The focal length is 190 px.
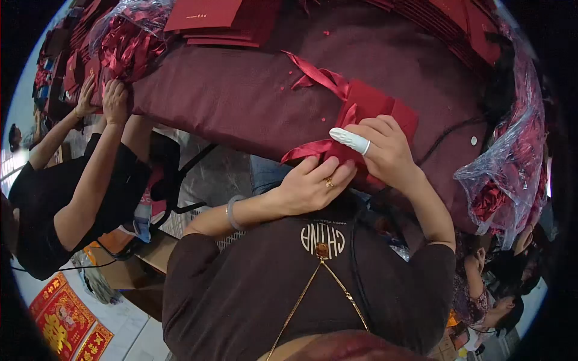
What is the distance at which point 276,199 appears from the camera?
10.90 inches

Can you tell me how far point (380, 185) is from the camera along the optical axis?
0.304 metres

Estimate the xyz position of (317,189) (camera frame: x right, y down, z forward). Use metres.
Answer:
(0.044, 0.007, 0.238)

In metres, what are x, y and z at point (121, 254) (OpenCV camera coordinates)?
(-0.695, 0.305, 0.517)

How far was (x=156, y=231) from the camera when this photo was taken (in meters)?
0.707

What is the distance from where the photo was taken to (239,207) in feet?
0.993

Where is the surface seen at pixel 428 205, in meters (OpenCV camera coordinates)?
(0.245, 0.037, 0.241)

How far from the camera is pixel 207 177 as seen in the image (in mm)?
1173

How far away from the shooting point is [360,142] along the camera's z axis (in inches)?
7.98

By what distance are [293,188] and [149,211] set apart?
68.3cm

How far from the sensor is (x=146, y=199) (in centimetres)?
59.1

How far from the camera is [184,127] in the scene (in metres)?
0.296

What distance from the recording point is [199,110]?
283 millimetres
